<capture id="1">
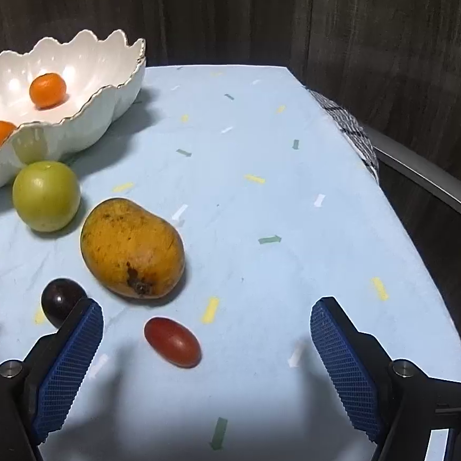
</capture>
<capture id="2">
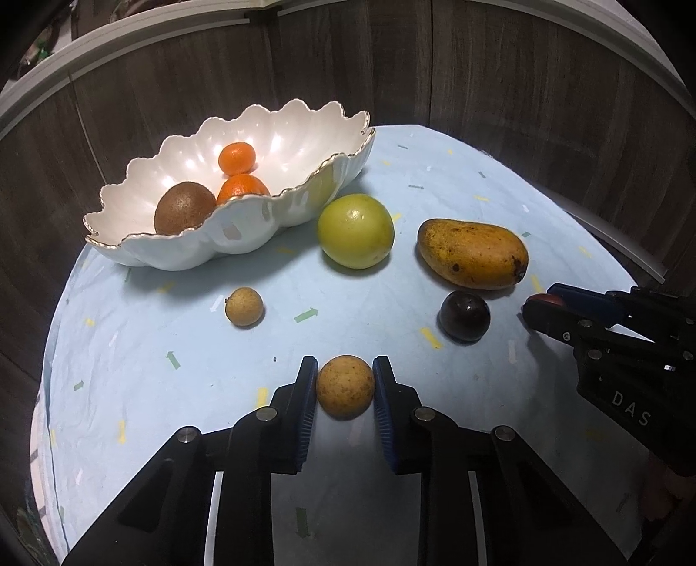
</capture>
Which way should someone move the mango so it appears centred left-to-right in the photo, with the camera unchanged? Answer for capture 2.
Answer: left
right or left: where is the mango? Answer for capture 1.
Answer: left
